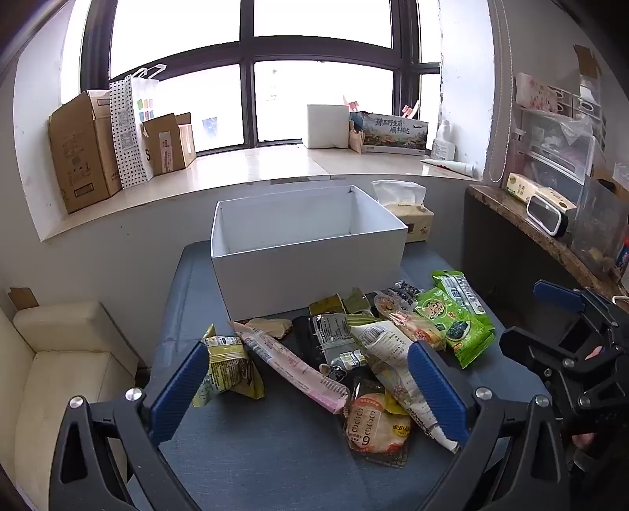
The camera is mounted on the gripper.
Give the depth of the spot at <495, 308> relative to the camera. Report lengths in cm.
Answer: 105.4 cm or so.
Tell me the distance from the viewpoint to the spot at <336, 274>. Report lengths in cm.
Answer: About 35.5 cm from the camera.
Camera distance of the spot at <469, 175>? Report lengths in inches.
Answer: Somewhere near 25.4 in.
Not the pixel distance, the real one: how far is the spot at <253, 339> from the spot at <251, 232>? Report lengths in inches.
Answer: Approximately 11.0 in.
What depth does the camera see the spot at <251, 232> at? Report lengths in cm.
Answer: Roughly 49.2 cm.
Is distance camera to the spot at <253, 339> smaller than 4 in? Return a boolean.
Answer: False
